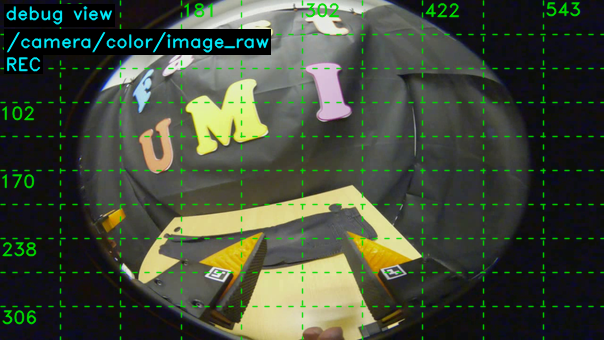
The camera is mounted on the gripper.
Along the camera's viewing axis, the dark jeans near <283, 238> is 46.0 centimeters out.
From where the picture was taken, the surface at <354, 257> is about 9.9 centimeters away.
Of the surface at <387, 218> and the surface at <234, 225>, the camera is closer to the surface at <234, 225>.
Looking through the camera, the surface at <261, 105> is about 52.1 centimeters away.
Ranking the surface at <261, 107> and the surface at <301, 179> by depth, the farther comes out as the surface at <301, 179>.
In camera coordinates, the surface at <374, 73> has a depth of 51.7 centimeters.
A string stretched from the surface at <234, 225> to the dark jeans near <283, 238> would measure 26.8 centimeters.
